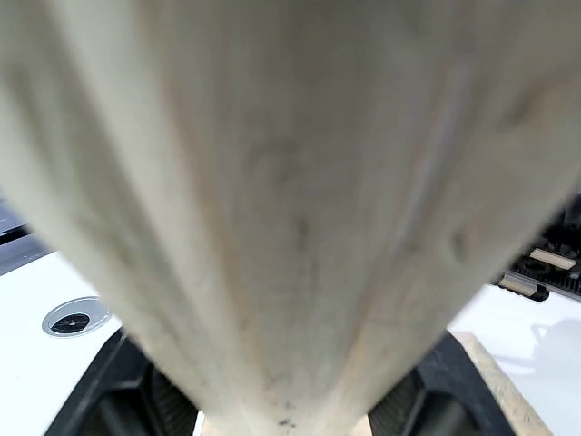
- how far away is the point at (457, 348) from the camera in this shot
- approx. 7.1 centimeters
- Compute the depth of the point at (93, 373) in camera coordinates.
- approx. 6.1 centimeters
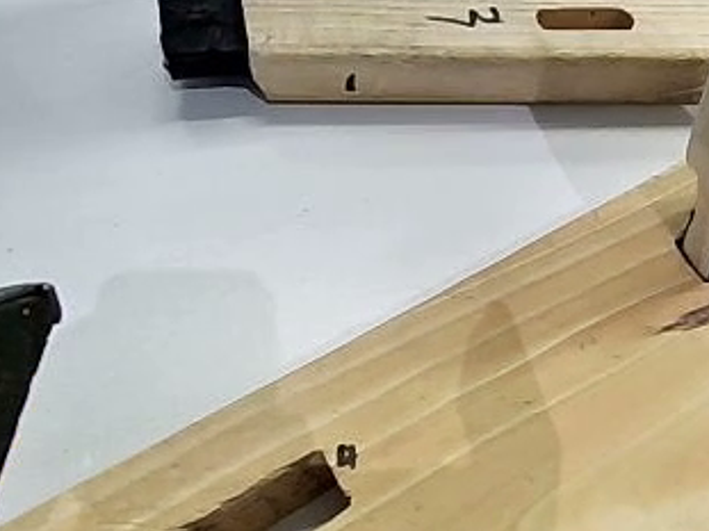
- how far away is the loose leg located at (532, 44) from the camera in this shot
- approx. 19.8 centimeters
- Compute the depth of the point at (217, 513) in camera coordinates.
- approx. 14.4 centimeters
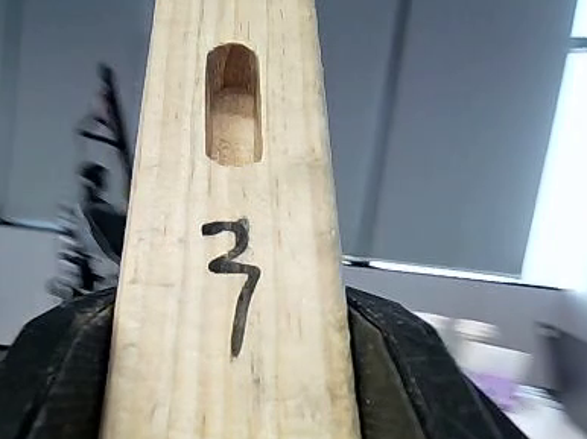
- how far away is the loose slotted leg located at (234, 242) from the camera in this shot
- approx. 7.8 centimeters
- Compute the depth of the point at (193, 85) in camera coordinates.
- approx. 9.4 centimeters
